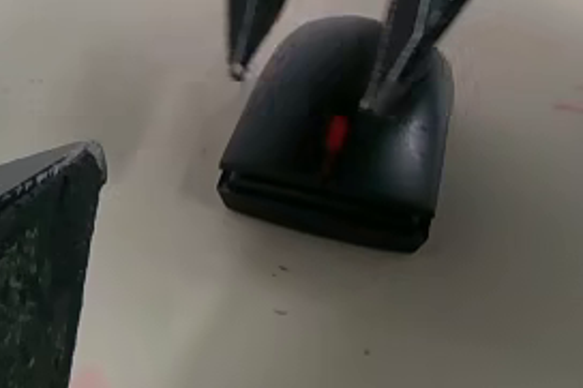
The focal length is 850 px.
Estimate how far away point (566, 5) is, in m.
0.412
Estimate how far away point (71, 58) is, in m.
0.298
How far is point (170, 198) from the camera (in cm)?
23.5
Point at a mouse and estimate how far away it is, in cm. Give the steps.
Pixel: (316, 166)
Edges: (247, 103), (442, 151)
Span in the image = √((442 − 247)² + (151 − 103)²) = 201 px
True span ≈ 6.0 cm
Depth = focal length × true span ÷ span in the image = 850 × 6.0 ÷ 201 = 25.4 cm
